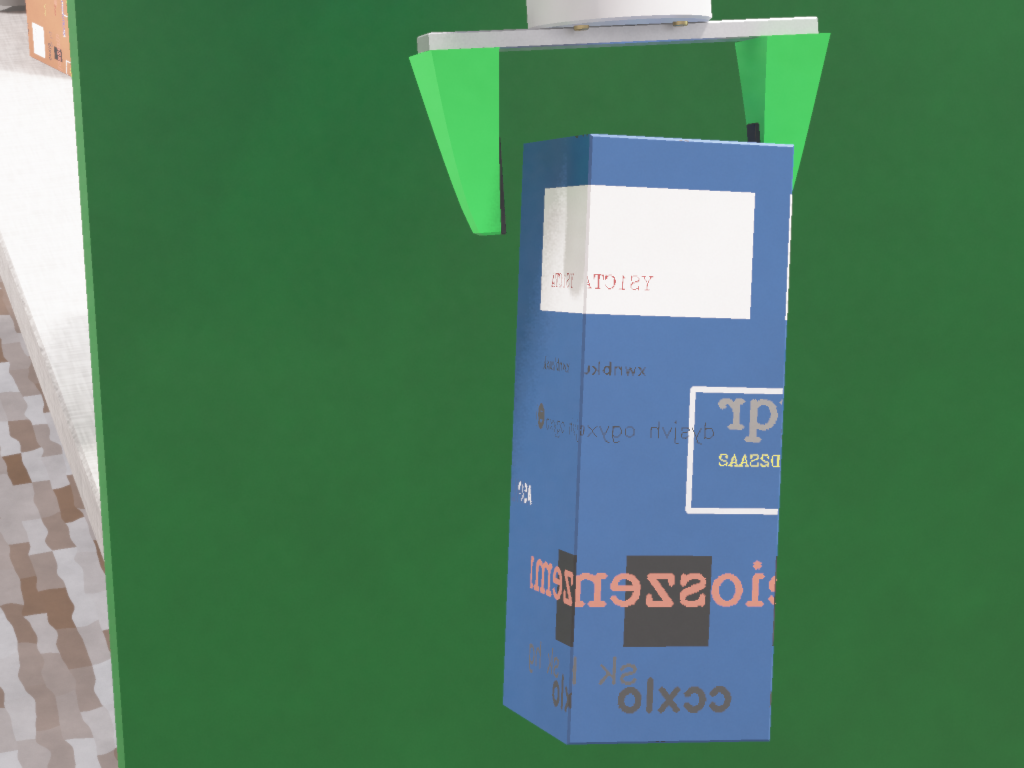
- What's the depth of the box at [647, 438] in this frame?
- 80.2 centimeters
- How far away does pixel [969, 244] sit from the point where this was shot?
- 112.5 centimeters
- which is nearer, pixel [375, 368] or pixel [534, 357]
- Pixel [534, 357]
- I'd like the distance from the camera to pixel [795, 499].
- 116.0 centimeters
